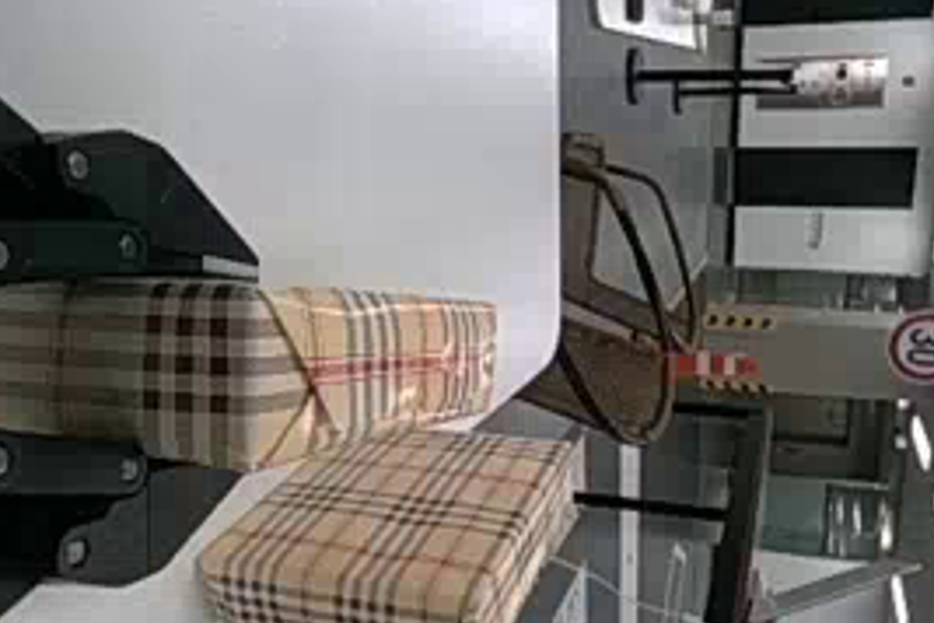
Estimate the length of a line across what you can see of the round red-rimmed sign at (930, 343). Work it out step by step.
Physical size ≈ 42.9 cm
Edges: (930, 313), (930, 383)
Size in the image = 383 − 313 = 70 px
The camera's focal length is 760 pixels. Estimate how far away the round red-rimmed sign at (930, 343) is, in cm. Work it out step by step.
Depth = focal length × physical size ÷ size in the image = 760 × 42.9 ÷ 70 = 465.8 cm
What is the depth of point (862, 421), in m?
10.651
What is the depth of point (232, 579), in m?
0.246
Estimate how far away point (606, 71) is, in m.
4.179
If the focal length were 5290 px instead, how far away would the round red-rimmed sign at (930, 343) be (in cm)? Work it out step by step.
Depth = focal length × physical size ÷ size in the image = 5290 × 42.9 ÷ 70 = 3242.0 cm
